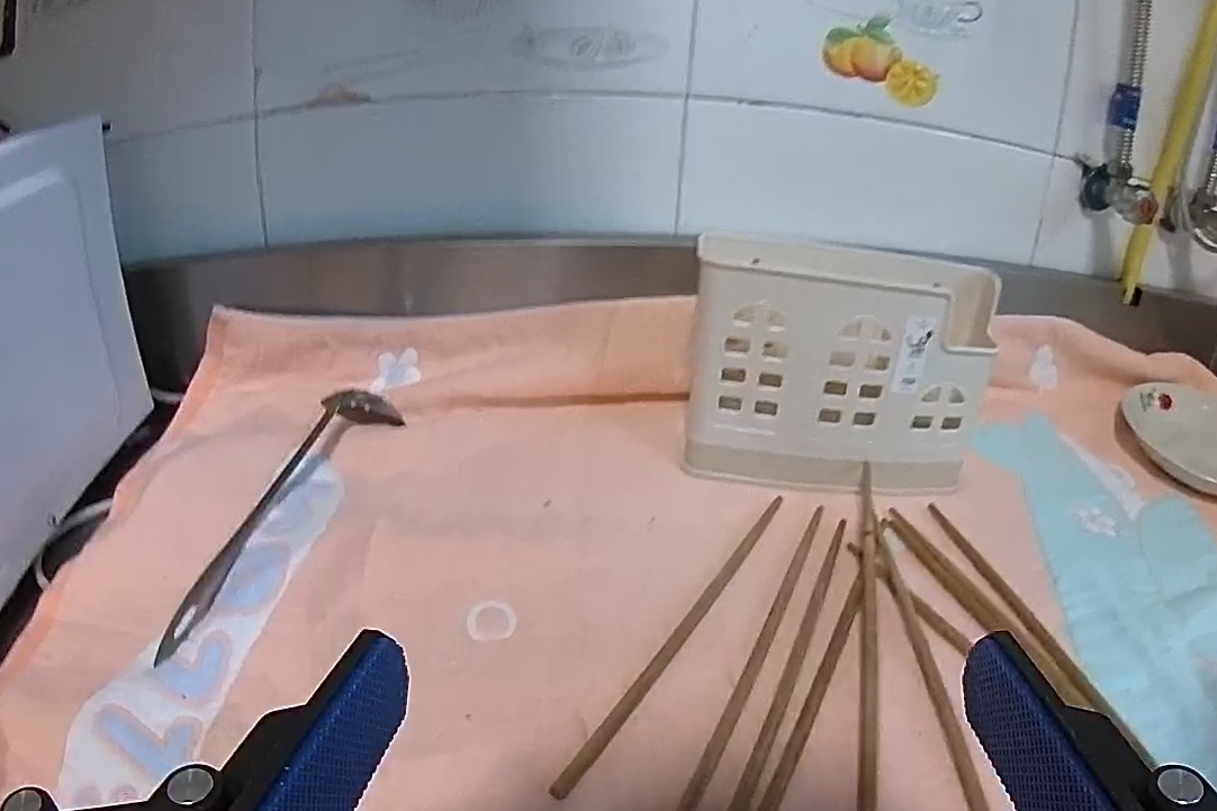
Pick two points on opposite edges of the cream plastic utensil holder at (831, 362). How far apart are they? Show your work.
Physical size ≈ 15.5 cm
Edge pixels: (829, 488), (852, 249)
Size in pixels = √((852 - 829)² + (488 - 249)²) = 240 px
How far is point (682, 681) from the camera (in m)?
0.302
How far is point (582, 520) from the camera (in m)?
0.394
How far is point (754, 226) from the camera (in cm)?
52.1
